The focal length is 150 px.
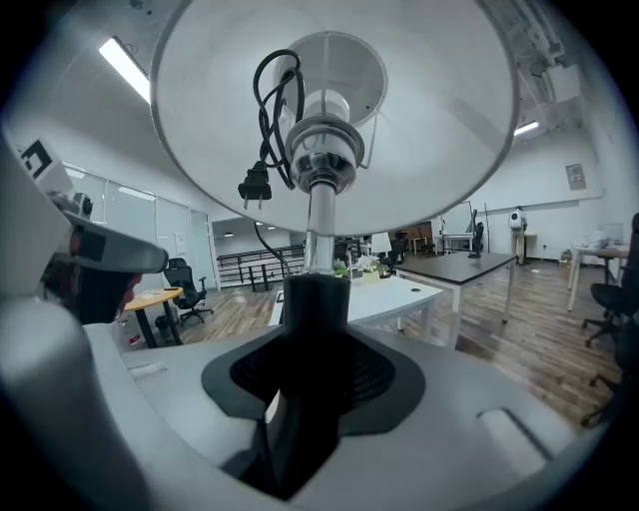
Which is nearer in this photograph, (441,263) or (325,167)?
(325,167)

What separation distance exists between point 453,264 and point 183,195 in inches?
189.32

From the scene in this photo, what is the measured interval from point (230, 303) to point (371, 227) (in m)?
3.422

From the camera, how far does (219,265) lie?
407.7cm

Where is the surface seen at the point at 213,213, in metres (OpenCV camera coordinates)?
(-3.128, -1.173, 3.864)

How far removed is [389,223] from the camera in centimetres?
14.8

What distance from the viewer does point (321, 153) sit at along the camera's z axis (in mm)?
89

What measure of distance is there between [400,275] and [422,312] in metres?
0.753

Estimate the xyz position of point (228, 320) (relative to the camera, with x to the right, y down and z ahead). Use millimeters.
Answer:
(-1441, 1083, 2069)

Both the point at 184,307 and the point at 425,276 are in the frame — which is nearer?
the point at 425,276

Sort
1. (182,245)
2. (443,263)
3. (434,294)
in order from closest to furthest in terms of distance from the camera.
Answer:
(434,294)
(443,263)
(182,245)

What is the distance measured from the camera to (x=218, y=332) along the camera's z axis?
1.738 meters

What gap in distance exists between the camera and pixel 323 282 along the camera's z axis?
79 millimetres

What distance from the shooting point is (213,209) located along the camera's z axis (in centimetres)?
385.3

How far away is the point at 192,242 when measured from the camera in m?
2.940

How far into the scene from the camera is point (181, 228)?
2584 millimetres

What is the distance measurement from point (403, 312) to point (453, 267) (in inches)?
32.67

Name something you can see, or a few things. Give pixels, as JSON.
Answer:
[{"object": "shade", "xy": [419, 109]}]
